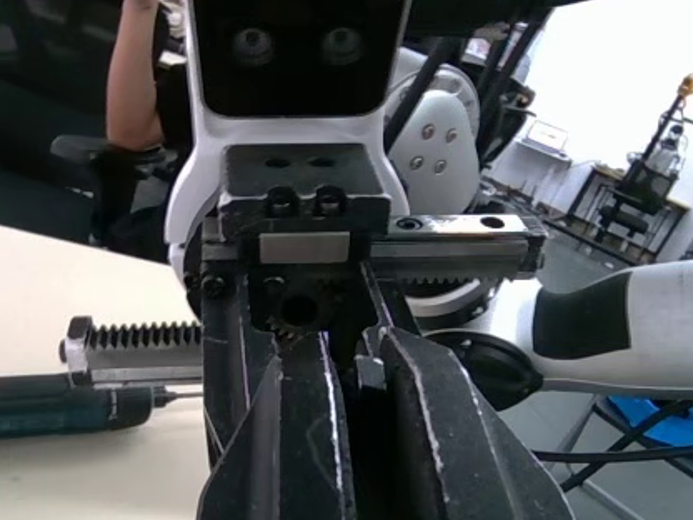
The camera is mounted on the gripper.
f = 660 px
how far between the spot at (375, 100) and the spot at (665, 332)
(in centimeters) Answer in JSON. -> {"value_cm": 22.0}
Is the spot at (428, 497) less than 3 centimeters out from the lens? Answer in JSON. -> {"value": false}
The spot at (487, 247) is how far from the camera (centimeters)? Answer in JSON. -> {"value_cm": 15.0}
